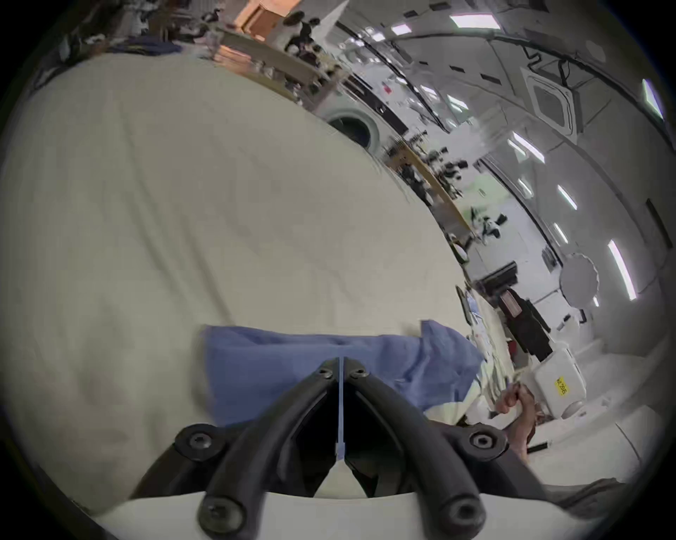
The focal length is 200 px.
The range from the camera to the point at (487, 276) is 409.8cm.
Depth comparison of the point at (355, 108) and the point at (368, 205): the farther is the point at (355, 108).
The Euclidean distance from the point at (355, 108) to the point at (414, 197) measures 67.9cm.
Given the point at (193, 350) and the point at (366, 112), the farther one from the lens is the point at (366, 112).
